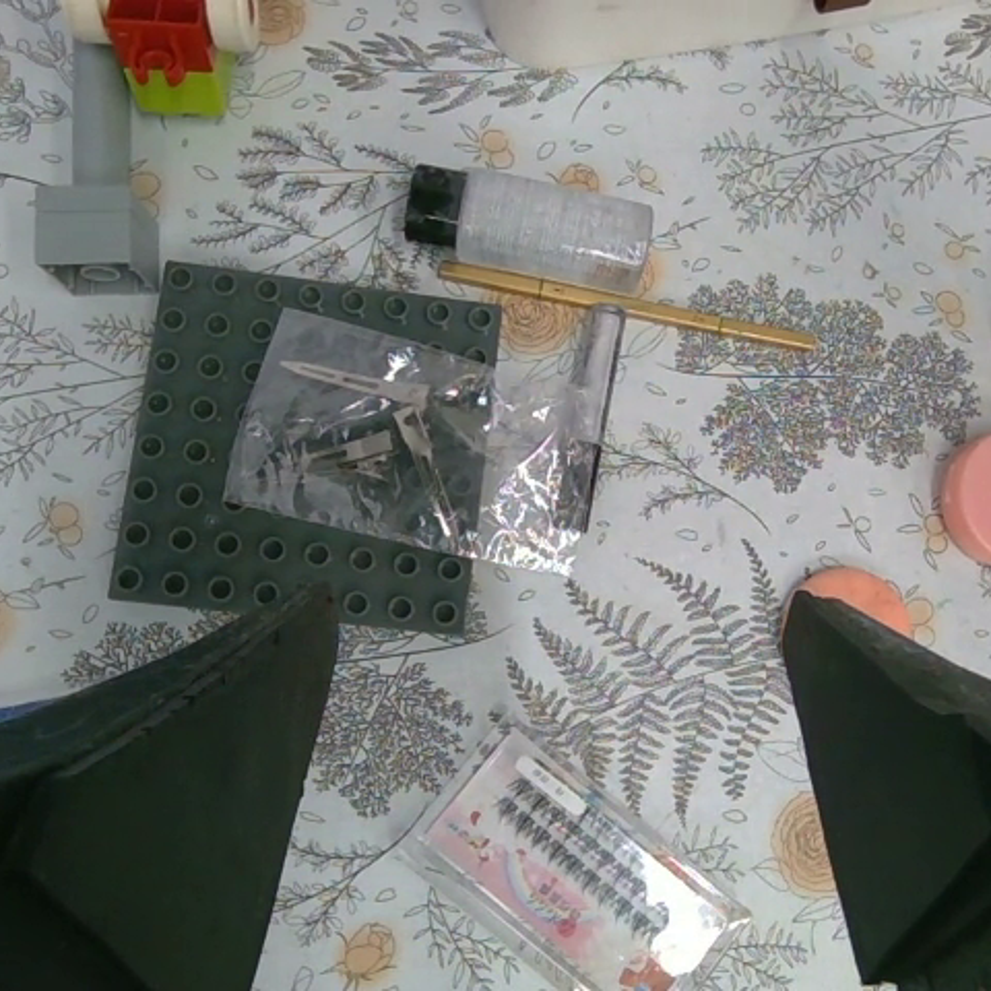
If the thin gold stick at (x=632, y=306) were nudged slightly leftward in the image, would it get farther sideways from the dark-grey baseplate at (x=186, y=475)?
No.
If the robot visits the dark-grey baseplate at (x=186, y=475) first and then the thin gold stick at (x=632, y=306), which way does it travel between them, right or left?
Right.
